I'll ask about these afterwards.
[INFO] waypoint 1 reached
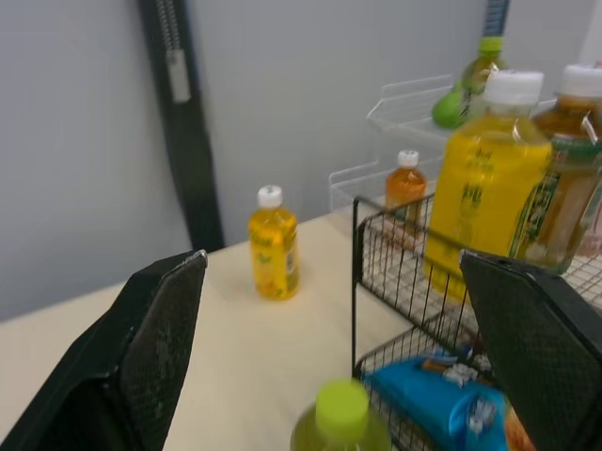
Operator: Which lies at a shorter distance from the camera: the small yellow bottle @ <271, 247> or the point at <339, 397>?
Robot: the point at <339, 397>
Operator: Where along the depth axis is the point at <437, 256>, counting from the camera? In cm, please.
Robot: ~27.4 cm
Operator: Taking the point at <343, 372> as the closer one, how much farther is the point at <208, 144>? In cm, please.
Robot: ~28.4 cm
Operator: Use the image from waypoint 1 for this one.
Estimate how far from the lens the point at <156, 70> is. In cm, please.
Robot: ~58.1 cm
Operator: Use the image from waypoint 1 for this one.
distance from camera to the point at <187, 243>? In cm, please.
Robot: ~77.8 cm
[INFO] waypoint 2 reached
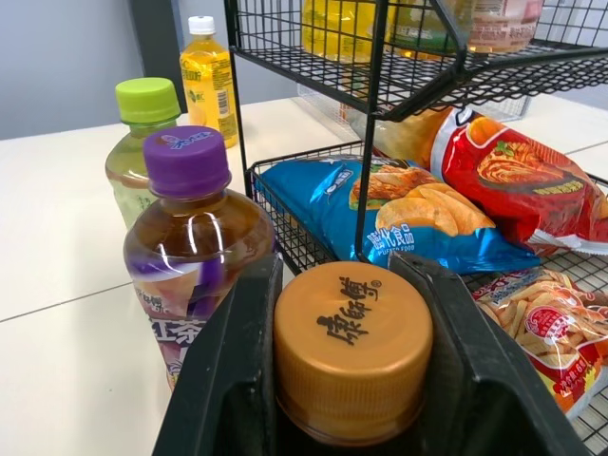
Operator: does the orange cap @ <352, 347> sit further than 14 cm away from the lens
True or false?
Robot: false
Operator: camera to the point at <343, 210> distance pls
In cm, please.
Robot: ~23.6 cm
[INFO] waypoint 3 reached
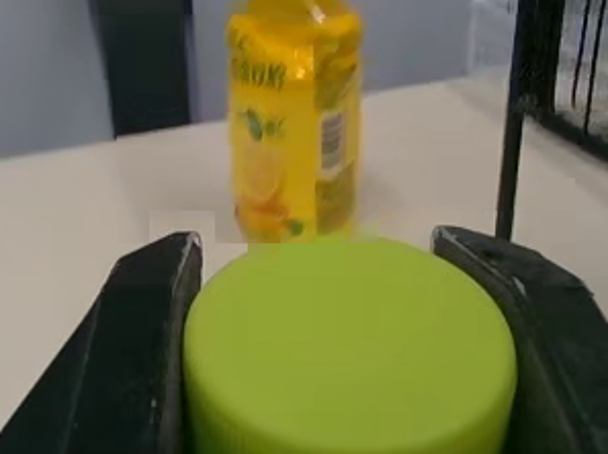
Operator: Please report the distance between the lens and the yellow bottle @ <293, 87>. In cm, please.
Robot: ~36.0 cm
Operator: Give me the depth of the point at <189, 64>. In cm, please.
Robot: ~68.2 cm
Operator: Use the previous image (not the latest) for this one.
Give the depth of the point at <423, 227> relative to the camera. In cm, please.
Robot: ~22.8 cm
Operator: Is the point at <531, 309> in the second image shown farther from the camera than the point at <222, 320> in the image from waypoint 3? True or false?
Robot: true
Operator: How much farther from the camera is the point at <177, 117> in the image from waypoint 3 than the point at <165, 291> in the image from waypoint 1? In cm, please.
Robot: 62.0 cm
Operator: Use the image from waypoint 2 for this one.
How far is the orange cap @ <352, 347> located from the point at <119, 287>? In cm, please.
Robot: ~28.0 cm
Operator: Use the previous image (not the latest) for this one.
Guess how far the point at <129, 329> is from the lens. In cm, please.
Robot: ~26.1 cm
